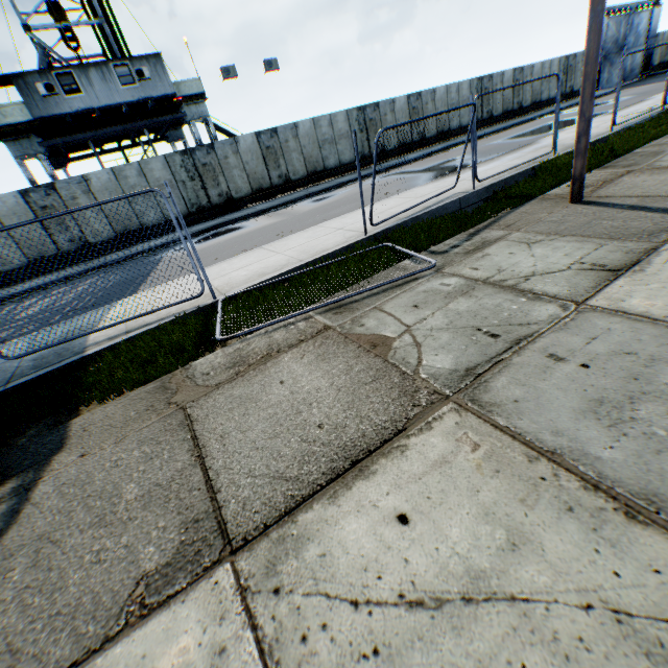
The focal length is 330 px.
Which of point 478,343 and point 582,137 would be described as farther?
point 582,137

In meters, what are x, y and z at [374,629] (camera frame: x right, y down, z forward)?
(0.20, 1.47, 1.66)

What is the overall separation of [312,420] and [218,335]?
8.17 ft

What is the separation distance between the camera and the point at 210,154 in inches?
684

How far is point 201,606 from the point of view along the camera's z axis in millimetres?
1938

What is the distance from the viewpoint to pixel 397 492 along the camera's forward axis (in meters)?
2.25

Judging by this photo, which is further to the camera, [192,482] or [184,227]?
[184,227]

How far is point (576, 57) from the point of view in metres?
29.2

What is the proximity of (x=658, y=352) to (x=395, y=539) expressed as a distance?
8.68 feet

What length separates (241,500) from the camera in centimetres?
249

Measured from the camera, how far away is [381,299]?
4.82m

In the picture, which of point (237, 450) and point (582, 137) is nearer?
point (237, 450)

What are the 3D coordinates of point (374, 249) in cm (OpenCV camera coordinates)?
(82, -172, 685)

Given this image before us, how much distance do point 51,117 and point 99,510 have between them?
21.9 meters

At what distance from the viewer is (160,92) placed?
60.0 ft

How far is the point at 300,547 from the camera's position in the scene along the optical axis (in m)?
2.09

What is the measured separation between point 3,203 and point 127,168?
5072 mm

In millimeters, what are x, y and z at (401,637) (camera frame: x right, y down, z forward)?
(325, 1465, 1614)

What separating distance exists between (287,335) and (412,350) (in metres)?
1.77

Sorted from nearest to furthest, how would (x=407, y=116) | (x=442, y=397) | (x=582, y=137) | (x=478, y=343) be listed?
(x=442, y=397), (x=478, y=343), (x=582, y=137), (x=407, y=116)

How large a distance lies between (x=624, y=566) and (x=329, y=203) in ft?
48.5

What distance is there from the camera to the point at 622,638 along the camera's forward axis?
1.44 m

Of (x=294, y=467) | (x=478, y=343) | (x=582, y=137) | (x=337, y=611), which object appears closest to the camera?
(x=337, y=611)
